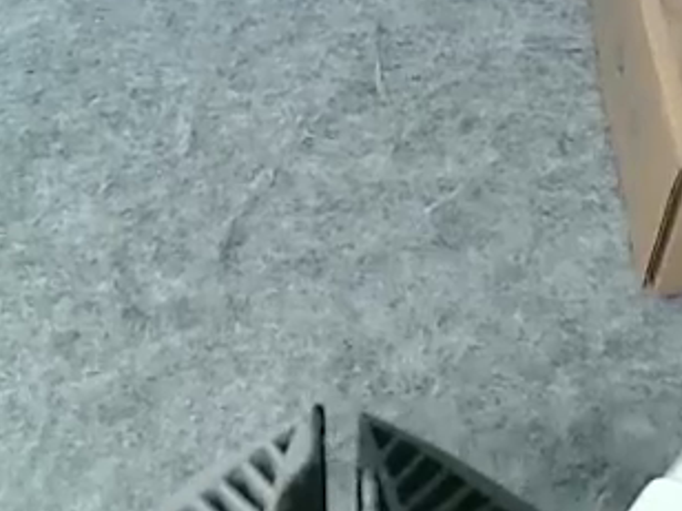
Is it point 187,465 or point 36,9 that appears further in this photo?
point 36,9

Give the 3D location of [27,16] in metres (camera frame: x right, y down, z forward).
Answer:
(-0.115, -0.089, 0.387)

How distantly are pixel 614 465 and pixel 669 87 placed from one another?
10.6 cm

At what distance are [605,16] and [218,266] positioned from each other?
0.157m

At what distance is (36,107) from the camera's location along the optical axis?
362mm

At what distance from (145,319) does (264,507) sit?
0.677ft

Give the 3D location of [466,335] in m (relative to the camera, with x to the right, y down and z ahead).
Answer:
(0.037, 0.024, 0.293)

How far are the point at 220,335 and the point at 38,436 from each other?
57 mm

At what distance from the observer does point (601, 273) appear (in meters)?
0.301

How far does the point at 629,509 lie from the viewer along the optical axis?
238 mm

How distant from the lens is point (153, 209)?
332 mm

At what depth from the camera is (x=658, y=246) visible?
0.282 meters

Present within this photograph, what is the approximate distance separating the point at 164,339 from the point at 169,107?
0.305 feet

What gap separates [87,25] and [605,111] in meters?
0.192

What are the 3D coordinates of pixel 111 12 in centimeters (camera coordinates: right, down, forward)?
(-8.4, -9.0, 38.5)

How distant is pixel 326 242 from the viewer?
31.8 centimetres

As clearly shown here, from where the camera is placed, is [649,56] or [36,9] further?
[36,9]

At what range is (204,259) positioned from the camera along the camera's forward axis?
31.9cm

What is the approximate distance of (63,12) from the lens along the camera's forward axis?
0.387 meters

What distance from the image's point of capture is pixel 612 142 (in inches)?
12.87
